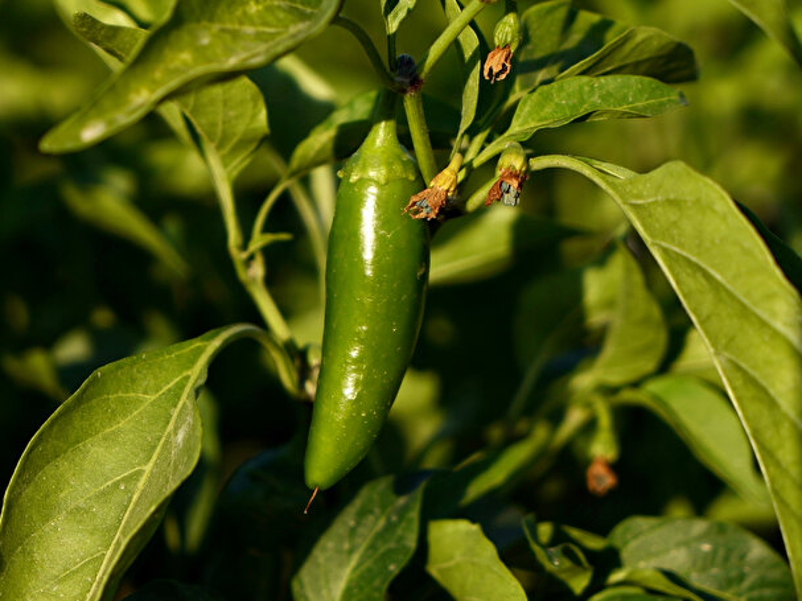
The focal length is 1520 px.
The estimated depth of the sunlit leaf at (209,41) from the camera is 27 centimetres.
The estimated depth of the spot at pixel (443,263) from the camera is 41 centimetres.
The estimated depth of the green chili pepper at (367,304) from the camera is 31 centimetres.
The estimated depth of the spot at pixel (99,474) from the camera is 31 centimetres.
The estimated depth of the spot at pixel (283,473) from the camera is 36 centimetres.
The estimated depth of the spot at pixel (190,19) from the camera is 27 centimetres.
